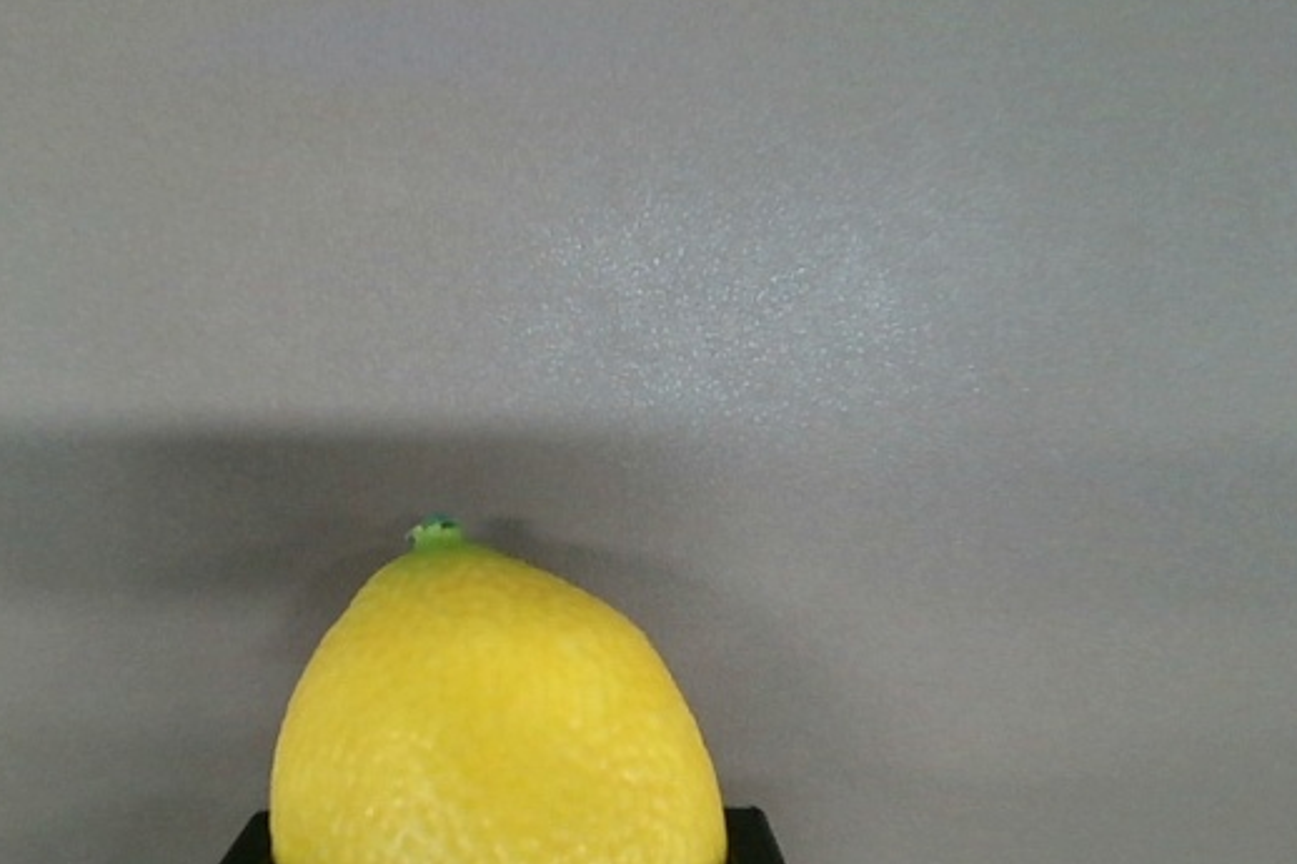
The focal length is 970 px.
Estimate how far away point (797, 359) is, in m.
0.17
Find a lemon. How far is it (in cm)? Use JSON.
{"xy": [499, 812], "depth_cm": 11.9}
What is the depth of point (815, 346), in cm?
16.5
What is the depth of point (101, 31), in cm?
15.6
